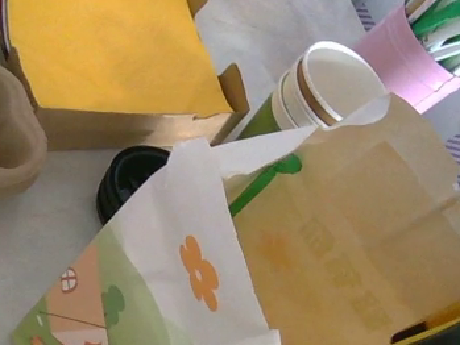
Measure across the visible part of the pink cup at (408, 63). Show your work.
Actual span: about 10.0 cm
Endpoints: (374, 26), (442, 99)
Span in the image = sqrt((442 - 374)^2 + (99 - 26)^2) = 100 px
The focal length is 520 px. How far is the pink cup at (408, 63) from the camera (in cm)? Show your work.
Depth = focal length * actual span / span in the image = 520 * 10.0 / 100 = 52.0 cm
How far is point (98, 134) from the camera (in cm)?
44.0
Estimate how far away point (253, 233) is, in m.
0.297
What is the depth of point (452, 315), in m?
0.209
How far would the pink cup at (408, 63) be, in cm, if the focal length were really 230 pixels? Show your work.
Depth = focal length * actual span / span in the image = 230 * 10.0 / 100 = 23.0 cm
